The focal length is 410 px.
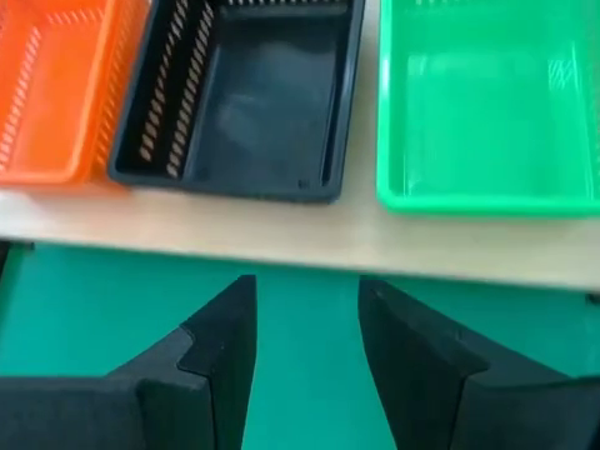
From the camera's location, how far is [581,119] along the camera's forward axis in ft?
0.700

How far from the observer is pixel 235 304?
0.086 meters

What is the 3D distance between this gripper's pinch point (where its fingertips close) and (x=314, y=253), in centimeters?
11.7

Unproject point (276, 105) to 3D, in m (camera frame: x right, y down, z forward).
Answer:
(-0.015, -0.074, 0.250)

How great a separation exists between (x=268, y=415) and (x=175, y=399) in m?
0.223

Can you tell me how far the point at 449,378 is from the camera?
0.205ft

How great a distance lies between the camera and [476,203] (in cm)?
15.8

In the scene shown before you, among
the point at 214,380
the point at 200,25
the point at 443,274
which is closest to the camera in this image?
the point at 214,380

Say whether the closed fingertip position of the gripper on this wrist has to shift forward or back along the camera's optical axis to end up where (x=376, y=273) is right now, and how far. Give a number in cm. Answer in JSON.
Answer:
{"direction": "forward", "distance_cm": 11.6}

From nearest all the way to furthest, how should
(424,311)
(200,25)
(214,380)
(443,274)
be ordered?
1. (214,380)
2. (424,311)
3. (443,274)
4. (200,25)

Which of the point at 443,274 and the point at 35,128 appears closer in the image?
the point at 443,274

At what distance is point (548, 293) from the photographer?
24.1 centimetres

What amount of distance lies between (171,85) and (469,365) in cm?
22.3

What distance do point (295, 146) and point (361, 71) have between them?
0.061 meters

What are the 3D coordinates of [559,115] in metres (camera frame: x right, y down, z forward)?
(0.133, -0.056, 0.217)

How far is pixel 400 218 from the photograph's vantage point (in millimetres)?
223

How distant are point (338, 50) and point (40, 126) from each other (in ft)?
0.689

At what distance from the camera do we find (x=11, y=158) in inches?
10.40

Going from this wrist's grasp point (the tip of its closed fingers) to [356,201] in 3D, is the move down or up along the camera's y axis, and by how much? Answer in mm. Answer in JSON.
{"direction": "up", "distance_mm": 33}

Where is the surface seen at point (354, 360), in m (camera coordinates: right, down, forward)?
(0.032, 0.082, 0.247)

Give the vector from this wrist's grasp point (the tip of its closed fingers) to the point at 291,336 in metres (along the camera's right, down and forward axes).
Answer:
(-0.008, 0.051, 0.147)

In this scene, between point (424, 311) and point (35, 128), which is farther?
point (35, 128)

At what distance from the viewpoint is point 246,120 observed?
0.251 metres

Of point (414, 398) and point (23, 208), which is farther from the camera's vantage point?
point (23, 208)

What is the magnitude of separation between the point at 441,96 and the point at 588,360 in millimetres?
164

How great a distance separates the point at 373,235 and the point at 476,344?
0.155 metres

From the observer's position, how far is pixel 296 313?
0.261 metres
